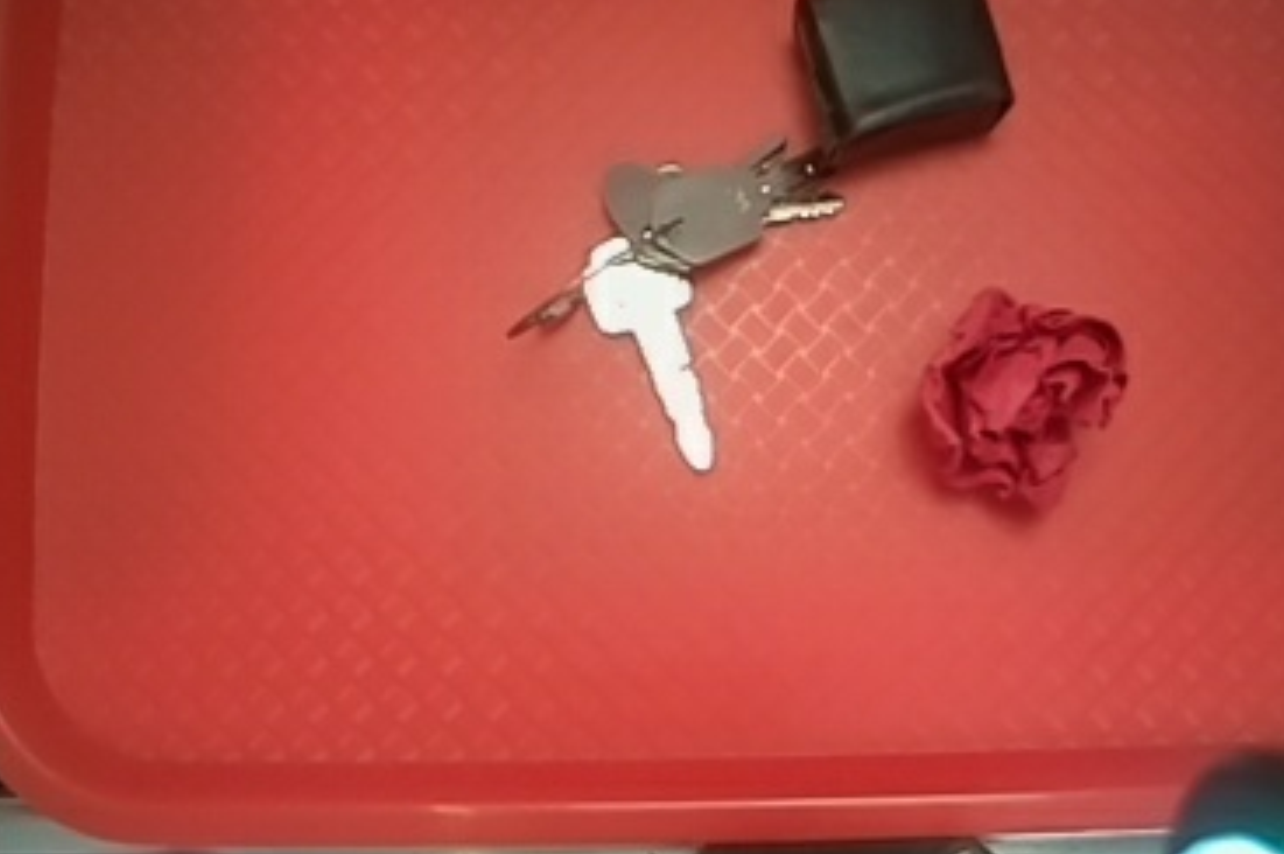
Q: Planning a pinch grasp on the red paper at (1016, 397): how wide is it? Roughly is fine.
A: About 41mm
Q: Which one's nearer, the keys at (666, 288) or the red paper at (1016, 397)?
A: The red paper
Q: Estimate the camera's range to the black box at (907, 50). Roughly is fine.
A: About 289mm
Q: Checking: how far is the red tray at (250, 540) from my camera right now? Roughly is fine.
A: About 295mm
